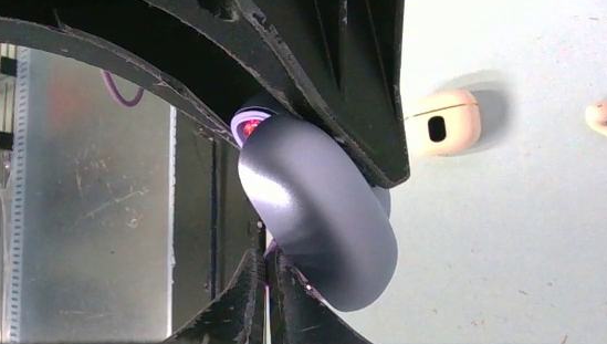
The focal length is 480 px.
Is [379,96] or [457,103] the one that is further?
[457,103]

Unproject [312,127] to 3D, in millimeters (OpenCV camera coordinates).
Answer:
(2, -11, 121)

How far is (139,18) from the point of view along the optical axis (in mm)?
122

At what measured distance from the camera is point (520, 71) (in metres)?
0.345

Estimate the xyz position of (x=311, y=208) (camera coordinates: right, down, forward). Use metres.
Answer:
(0.002, 0.009, 0.112)

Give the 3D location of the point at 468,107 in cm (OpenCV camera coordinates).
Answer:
(11.4, -4.4, 34.2)

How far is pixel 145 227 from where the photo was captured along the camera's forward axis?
1.774 feet

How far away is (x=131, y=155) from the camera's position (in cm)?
56.8

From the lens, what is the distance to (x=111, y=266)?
569mm

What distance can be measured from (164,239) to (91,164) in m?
0.177

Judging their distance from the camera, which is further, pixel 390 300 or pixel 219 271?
pixel 219 271

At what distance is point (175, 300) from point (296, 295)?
43.9cm

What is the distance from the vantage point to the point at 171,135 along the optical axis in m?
0.531

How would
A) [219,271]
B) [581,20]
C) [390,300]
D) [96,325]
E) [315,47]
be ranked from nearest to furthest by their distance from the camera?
1. [315,47]
2. [581,20]
3. [390,300]
4. [219,271]
5. [96,325]

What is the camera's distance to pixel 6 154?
2.421 feet

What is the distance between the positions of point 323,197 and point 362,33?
5.3cm

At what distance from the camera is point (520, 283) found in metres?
0.329

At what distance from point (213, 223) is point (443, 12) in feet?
0.932

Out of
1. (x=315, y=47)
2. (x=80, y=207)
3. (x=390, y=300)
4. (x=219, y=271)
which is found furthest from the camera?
(x=80, y=207)

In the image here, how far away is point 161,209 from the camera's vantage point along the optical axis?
20.78 inches

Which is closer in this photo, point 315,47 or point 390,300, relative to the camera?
point 315,47

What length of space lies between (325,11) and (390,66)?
2.8 centimetres

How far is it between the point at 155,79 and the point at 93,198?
527 mm
